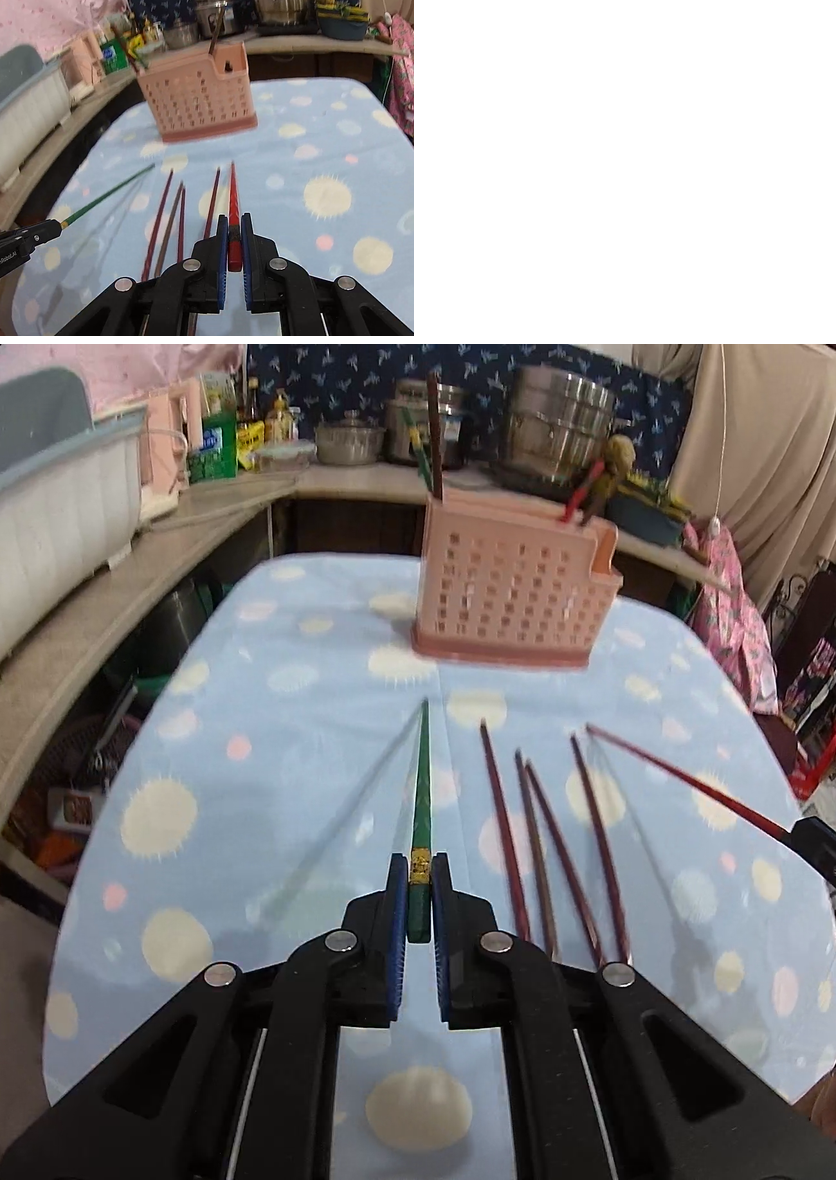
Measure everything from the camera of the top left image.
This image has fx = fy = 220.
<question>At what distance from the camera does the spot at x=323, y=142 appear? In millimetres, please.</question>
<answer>~305 millimetres</answer>
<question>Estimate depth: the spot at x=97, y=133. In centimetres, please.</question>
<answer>~75.2 centimetres</answer>
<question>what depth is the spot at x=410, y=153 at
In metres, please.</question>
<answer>~0.232 metres</answer>
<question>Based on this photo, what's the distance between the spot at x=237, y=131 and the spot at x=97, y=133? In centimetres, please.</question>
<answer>~60.0 centimetres</answer>
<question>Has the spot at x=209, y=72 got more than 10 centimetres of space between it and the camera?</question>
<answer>yes</answer>
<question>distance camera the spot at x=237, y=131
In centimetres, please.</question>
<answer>~38.5 centimetres</answer>
